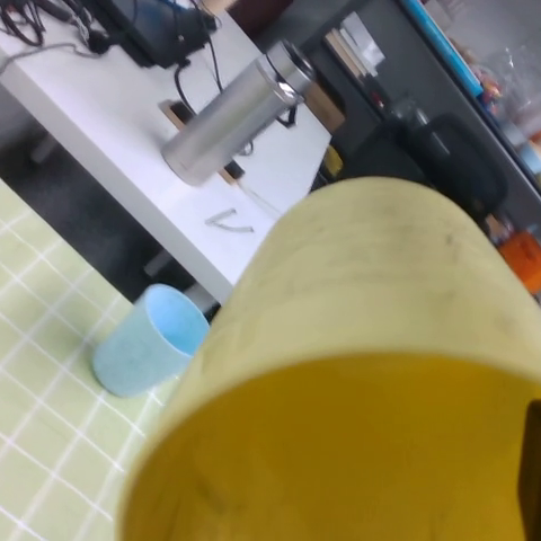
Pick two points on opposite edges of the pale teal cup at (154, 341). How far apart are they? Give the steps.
Actual span ≈ 14.3 cm
Edges: (111, 392), (190, 300)
Apparent span = √((190 - 111)² + (392 - 300)²) = 121 px
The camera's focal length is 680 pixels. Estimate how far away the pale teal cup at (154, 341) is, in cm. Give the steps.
Distance = focal length · actual span / apparent span = 680 · 14.3 / 121 = 80.4 cm
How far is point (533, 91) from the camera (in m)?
2.957
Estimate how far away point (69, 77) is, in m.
1.077
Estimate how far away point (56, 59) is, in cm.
108.0
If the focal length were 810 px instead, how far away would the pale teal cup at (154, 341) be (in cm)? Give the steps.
Distance = focal length · actual span / apparent span = 810 · 14.3 / 121 = 95.7 cm
